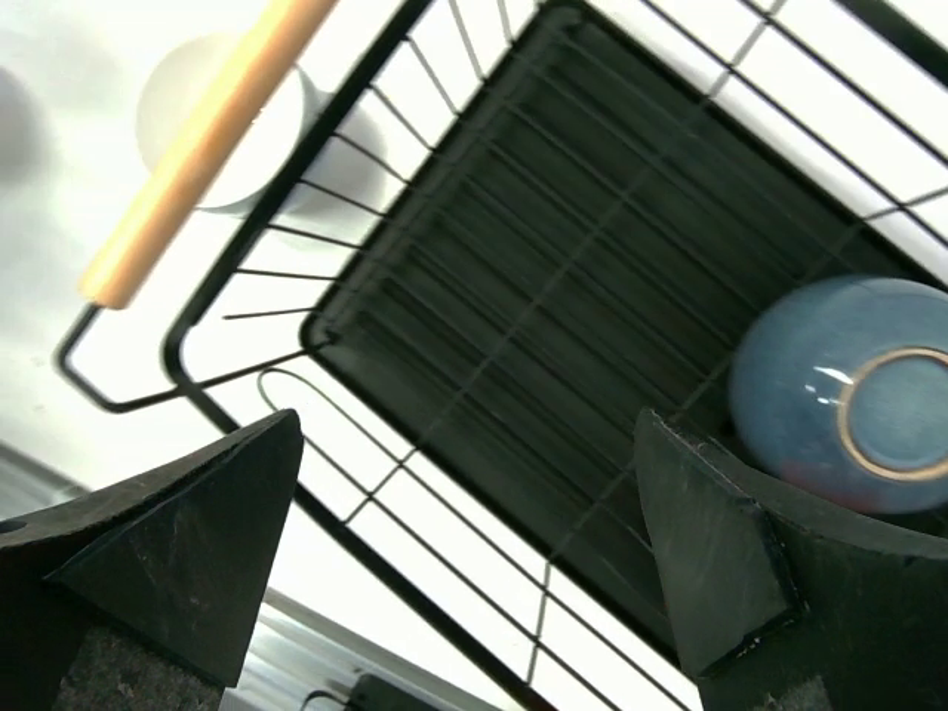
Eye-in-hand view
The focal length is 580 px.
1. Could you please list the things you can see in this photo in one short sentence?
A black wire rack with a wooden handle, an upside-down blue bowl, a white round object and two dark gripper fingers are in view.
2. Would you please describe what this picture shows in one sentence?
The picture looks down between two dark gripper fingers at a black wire dish rack on a white surface, with a blue bowl lying upside down inside it.
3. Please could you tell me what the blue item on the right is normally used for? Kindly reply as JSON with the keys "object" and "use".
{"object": "bowl", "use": "holding or serving food"}
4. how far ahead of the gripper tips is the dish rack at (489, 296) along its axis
The forward offset of the dish rack at (489, 296) from the gripper's fingertips along the tool axis is 206 millimeters.
